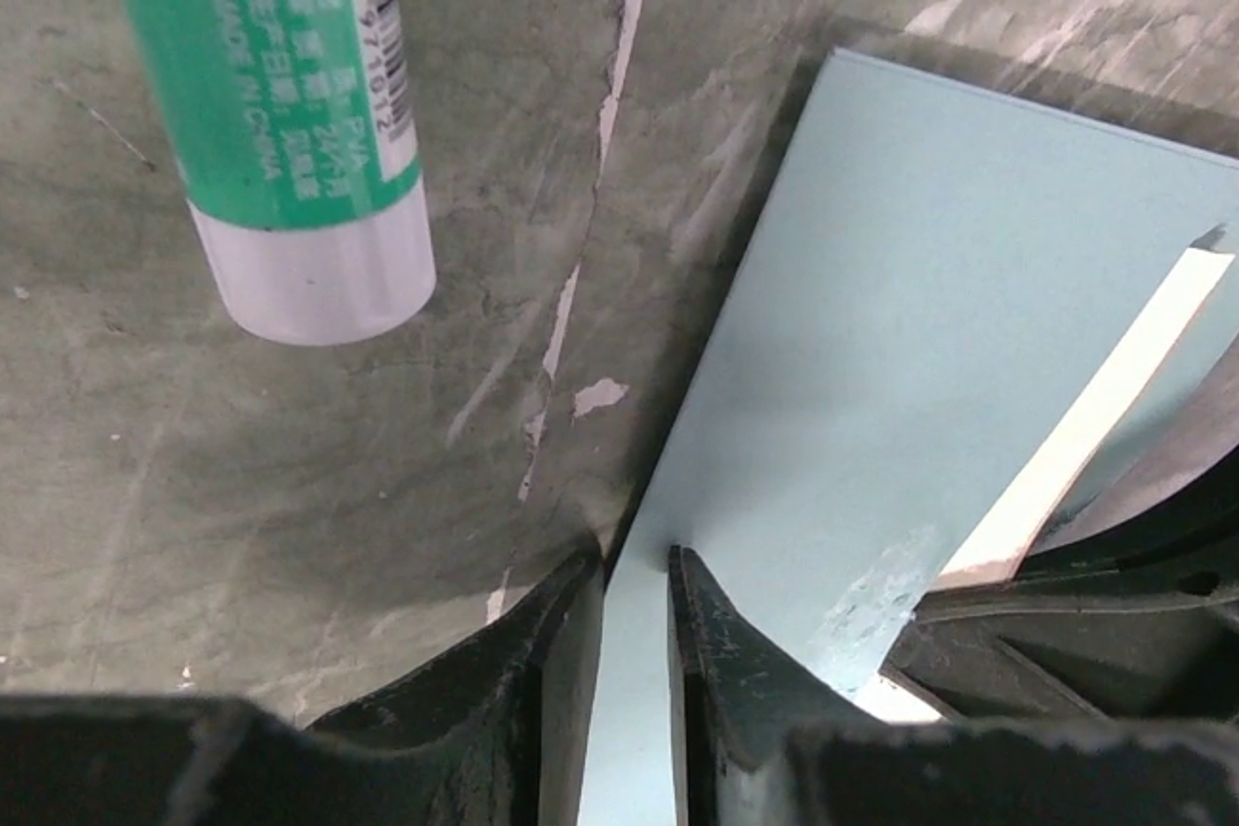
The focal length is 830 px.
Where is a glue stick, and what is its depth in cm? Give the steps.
Pixel: (292, 153)
Edge pixels: (182, 179), (418, 146)
Apparent size = √((418 − 182)² + (179 − 146)²) = 238 px
Physical size ≈ 1.9 cm
Depth = focal length × physical size ÷ apparent size = 830 × 1.9 ÷ 238 = 6.6 cm
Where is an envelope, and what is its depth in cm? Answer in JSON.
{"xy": [921, 363], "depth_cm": 14.7}
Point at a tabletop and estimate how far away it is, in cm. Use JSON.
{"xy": [140, 477], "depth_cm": 9.6}
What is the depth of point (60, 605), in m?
0.104
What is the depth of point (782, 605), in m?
0.185
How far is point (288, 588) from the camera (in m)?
0.120
